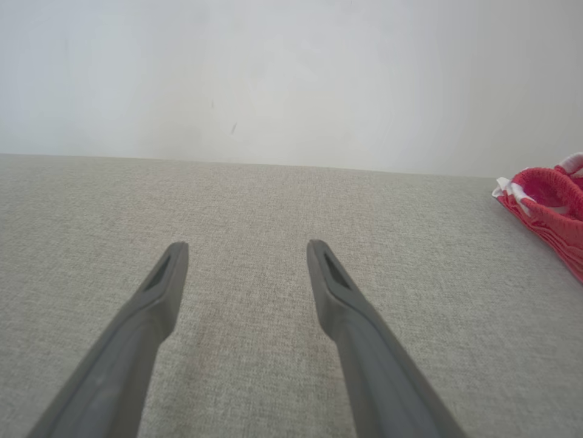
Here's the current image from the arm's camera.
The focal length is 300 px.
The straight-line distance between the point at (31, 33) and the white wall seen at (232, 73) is 34cm.
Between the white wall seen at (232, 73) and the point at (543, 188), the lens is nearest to the point at (543, 188).
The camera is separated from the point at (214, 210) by 23cm.
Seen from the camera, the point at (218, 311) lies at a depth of 14cm.
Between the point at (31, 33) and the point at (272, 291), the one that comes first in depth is the point at (272, 291).
